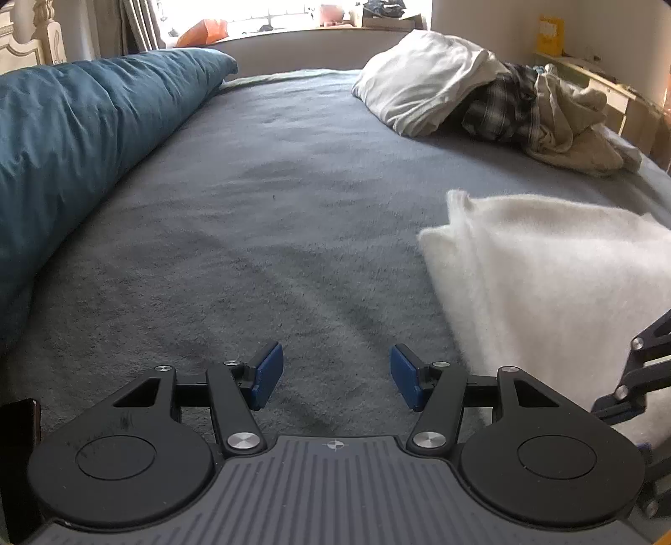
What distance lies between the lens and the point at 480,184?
1.165 feet

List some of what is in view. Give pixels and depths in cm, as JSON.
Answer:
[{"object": "grey bed", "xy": [273, 209], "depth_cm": 32.7}, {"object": "fluffy white folded garment", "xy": [545, 268], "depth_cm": 22.3}, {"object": "blue duvet", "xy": [84, 138], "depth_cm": 28.1}]

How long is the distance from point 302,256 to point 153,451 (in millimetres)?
232

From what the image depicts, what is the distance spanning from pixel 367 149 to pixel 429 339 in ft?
1.011

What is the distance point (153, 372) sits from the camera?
0.085 m

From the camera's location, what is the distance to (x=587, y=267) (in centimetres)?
21.9

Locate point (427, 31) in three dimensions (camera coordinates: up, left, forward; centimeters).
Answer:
(51.2, -19.1, 48.7)

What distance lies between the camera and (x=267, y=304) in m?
0.241

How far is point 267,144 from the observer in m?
0.451

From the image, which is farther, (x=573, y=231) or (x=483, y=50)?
(x=483, y=50)

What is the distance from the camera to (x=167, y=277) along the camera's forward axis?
26.2 cm

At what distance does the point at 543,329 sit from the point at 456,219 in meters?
0.127

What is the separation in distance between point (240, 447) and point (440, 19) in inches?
79.63

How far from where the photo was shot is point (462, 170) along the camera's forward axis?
37.9 cm

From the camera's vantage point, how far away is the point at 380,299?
24.3 cm

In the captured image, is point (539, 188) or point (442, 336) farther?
point (539, 188)

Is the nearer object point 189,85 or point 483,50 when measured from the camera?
point 483,50

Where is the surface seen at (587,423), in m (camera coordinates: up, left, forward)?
(-0.037, -0.064, 0.054)
